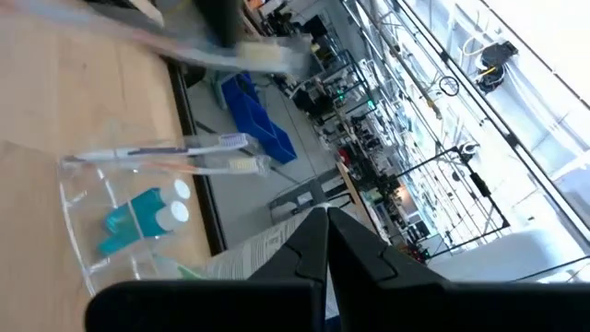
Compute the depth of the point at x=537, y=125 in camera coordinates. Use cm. 331.7 cm
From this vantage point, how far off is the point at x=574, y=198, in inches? 123.5 in
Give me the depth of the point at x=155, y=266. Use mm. 345 mm
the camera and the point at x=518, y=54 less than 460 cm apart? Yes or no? yes
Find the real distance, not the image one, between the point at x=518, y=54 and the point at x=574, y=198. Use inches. 65.3 in
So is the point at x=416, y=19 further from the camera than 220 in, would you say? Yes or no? no
